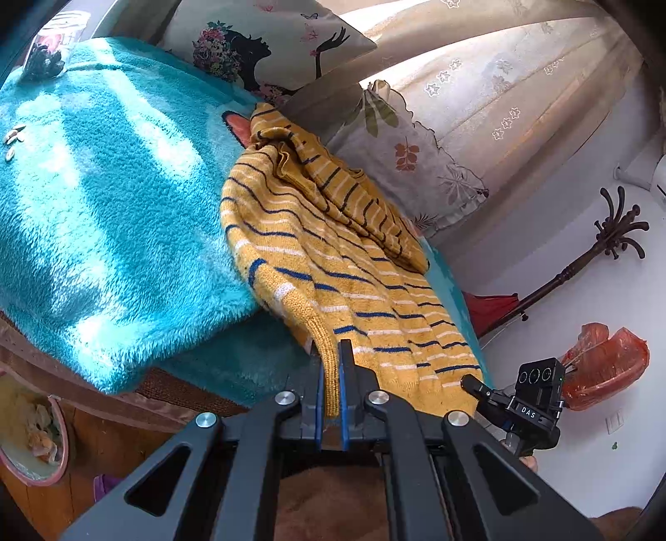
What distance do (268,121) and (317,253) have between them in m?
0.252

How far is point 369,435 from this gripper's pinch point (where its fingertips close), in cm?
6.8

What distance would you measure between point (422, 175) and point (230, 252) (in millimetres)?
573

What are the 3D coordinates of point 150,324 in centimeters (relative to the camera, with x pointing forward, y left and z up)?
(11.2, 9.8, -2.5)

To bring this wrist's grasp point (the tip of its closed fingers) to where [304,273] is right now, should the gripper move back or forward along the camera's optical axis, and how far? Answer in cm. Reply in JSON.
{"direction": "forward", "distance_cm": 5.7}

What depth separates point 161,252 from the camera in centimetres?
13.9

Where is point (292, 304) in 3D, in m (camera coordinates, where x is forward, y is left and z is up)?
(0.127, 0.019, -0.013)

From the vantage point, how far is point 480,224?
78.2 centimetres

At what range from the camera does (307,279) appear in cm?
18.6

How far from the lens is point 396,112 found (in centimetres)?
47.4

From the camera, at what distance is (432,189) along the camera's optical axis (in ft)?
2.057

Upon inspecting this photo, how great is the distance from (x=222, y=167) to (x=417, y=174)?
0.515 m

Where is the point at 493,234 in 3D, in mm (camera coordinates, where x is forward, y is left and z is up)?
(804, -609, 169)

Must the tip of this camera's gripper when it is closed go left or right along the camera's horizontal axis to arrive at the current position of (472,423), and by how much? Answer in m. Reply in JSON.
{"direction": "right", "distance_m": 0.043}

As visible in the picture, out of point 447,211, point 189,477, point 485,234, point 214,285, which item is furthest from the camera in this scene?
point 485,234

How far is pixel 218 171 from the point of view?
22.6 centimetres

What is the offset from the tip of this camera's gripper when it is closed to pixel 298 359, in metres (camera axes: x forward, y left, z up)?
(0.061, 0.025, -0.028)

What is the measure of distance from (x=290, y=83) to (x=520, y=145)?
0.699 metres

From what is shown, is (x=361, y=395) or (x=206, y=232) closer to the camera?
(x=361, y=395)

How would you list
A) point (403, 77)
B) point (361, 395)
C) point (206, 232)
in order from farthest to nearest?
point (403, 77)
point (206, 232)
point (361, 395)

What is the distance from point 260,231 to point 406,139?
19.31 inches

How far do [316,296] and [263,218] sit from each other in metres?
0.090

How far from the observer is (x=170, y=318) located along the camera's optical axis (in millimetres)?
121

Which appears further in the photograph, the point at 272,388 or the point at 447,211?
the point at 447,211

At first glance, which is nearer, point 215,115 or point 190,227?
point 190,227

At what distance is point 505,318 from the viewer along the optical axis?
90.2 cm

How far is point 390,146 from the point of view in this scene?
1.754 ft
